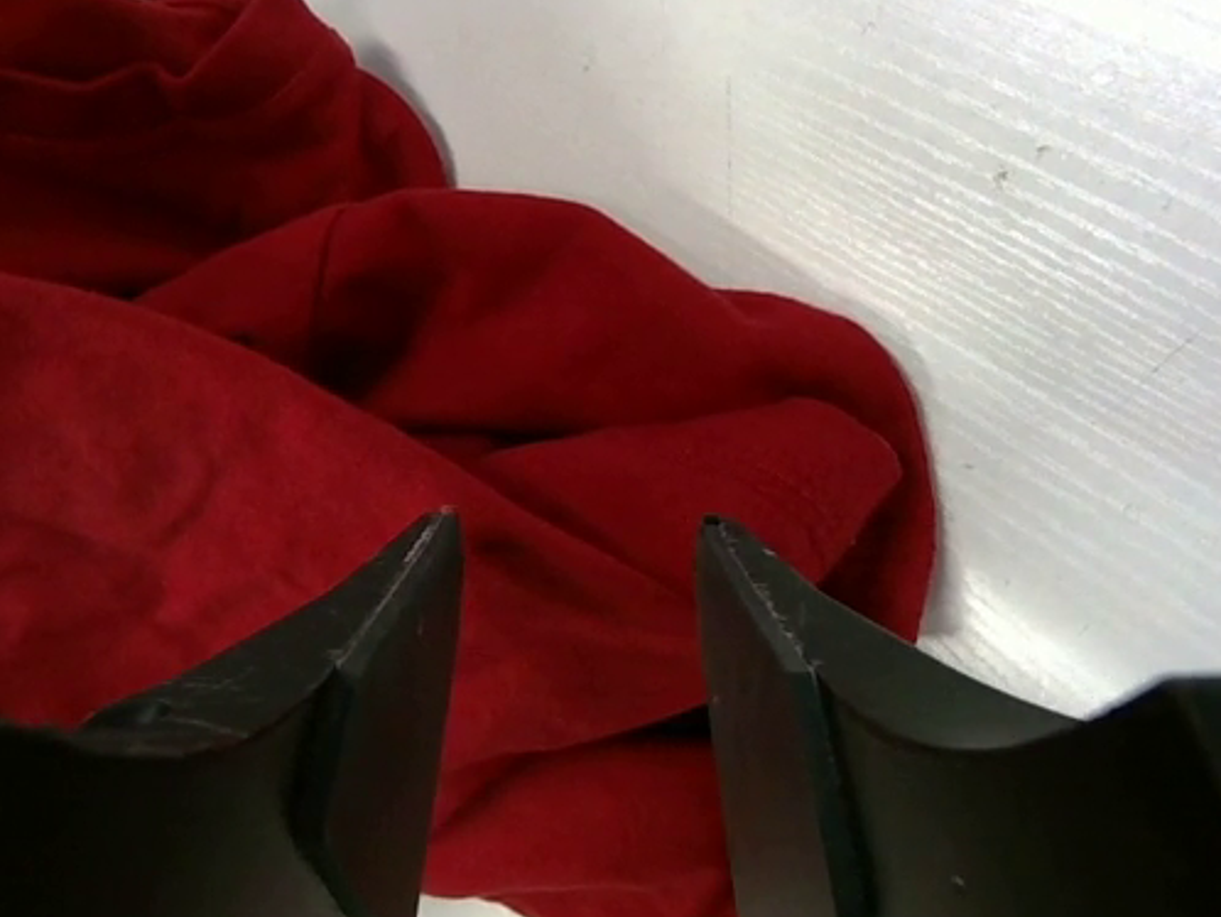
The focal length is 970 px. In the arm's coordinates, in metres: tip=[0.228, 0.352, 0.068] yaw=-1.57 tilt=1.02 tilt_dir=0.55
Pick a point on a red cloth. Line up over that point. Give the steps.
Red cloth: pixel (74, 185)
Where the gripper would land: (716, 506)
Error right in the image ≈ -0.139 m
Error up in the image ≈ 0.070 m
Image right, in the arm's axes = (cos(yaw), sin(yaw)) = (cos(-1.57), sin(-1.57)) = (0.001, -1.000)
Image up, in the arm's axes = (-sin(yaw), cos(yaw)) = (1.000, 0.001)
Move = error right * image right + error up * image up = -0.139 * (0.001, -1.000) + 0.070 * (1.000, 0.001) = (0.070, 0.139) m
New position = tip + move = (0.228, 0.352) + (0.070, 0.139) = (0.298, 0.491) m
Length of the move = sqrt(0.070^2 + 0.139^2) = 0.156 m
Already lined up (within 0.02 m)? 0.156 >= 0.02, so no
